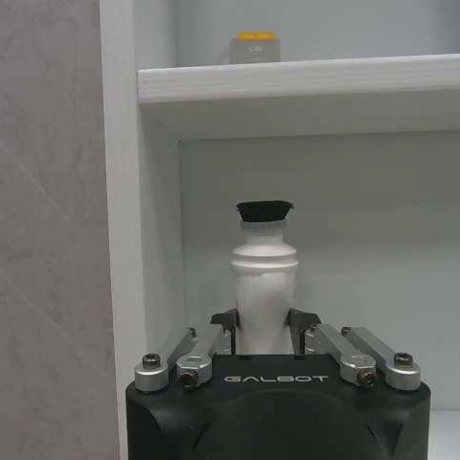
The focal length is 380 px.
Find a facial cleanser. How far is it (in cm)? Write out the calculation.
Position in the image: (263, 288)
Edge pixels: (236, 277), (295, 277)
Size in pixels = 295 - 236 = 59 px
Real size: about 3.4 cm
Distance from the camera = focal length * real size / size in pixels = 380 * 3.4 / 59 = 21.9 cm
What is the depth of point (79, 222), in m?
0.30
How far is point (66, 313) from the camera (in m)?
0.30
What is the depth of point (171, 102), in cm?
19.0
